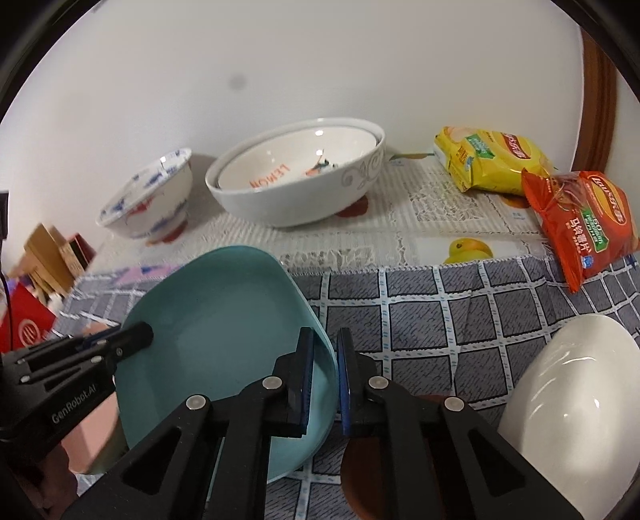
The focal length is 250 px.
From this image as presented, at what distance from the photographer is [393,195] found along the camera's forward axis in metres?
0.256

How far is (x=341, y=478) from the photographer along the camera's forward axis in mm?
94

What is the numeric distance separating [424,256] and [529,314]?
98mm

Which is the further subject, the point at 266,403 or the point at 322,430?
the point at 322,430

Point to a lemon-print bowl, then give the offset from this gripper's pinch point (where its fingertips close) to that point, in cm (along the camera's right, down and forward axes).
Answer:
(288, 172), offset (-5.0, -16.9, 17.6)

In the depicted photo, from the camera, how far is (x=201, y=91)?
0.848ft

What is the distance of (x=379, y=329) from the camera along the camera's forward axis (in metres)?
0.155

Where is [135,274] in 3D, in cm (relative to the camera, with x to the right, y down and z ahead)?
(-23.3, 0.2, 23.7)

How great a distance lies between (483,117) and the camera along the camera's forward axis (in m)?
0.262

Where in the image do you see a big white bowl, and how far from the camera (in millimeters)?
(280, 204), 189 millimeters

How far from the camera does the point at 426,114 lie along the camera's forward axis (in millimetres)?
279

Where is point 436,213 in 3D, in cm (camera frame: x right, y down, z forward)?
(11.1, -5.9, 22.4)

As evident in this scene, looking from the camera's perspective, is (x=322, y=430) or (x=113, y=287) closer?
(x=322, y=430)

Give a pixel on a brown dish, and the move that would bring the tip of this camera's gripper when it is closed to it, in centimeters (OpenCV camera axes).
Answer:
(360,472), offset (1.6, 5.9, -4.1)

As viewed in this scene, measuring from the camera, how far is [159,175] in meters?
0.332

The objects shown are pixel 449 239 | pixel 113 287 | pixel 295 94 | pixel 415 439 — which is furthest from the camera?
pixel 295 94

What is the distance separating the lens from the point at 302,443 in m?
0.100

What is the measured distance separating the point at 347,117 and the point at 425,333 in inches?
11.77

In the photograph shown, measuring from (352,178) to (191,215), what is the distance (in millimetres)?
258

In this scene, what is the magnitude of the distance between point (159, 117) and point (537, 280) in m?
0.534
